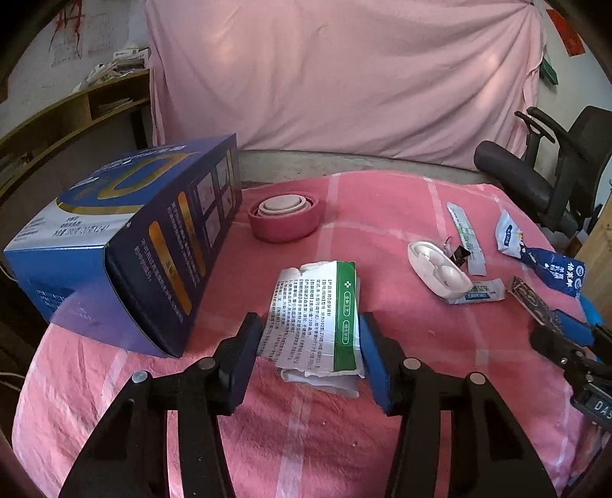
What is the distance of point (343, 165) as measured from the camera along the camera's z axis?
1.075m

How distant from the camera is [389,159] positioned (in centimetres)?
100.7

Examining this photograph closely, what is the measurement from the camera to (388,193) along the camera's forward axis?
0.210 m

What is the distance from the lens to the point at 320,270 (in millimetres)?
119

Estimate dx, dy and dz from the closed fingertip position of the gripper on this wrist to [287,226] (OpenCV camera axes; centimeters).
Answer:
(-1.3, -5.7, 3.2)

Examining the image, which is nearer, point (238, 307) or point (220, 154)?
point (238, 307)

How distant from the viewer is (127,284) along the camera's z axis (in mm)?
63

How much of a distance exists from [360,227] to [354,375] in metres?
0.113

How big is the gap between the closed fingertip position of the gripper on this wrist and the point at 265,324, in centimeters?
2.7

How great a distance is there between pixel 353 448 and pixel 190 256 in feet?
0.403

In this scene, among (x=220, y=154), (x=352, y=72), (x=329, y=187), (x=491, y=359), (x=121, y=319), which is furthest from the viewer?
(x=352, y=72)

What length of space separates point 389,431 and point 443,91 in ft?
3.679

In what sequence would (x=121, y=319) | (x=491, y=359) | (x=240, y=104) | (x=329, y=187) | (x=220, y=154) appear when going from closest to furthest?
1. (x=121, y=319)
2. (x=491, y=359)
3. (x=220, y=154)
4. (x=329, y=187)
5. (x=240, y=104)

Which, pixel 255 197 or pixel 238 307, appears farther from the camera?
pixel 255 197

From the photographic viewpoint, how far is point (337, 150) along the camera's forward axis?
98.8cm

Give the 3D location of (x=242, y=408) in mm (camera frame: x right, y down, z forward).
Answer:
(-29, 67, 87)

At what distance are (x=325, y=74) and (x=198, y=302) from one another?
99.7 cm

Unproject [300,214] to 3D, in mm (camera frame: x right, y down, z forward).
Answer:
(-5, -31, 162)

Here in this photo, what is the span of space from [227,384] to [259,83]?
3.504 feet

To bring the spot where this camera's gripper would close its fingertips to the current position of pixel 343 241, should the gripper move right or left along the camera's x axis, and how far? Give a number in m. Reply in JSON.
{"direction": "right", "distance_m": 0.026}

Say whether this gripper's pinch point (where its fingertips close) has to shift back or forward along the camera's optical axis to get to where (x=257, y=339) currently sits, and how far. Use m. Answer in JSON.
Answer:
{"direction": "back", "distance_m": 0.031}

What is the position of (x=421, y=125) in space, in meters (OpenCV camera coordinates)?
(0.493, -0.577, 0.810)

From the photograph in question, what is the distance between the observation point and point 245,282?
0.141 metres

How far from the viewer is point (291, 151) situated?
3.433 feet

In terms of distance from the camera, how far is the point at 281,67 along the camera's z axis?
0.726m

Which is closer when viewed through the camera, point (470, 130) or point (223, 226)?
point (223, 226)

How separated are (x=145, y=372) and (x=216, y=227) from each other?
0.112 meters
